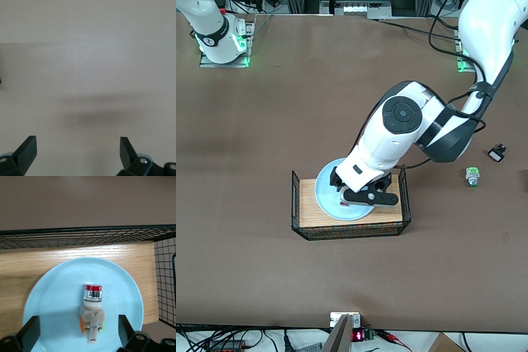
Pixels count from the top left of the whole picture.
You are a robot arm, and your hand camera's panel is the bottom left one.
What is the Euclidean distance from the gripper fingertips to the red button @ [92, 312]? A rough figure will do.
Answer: 43mm
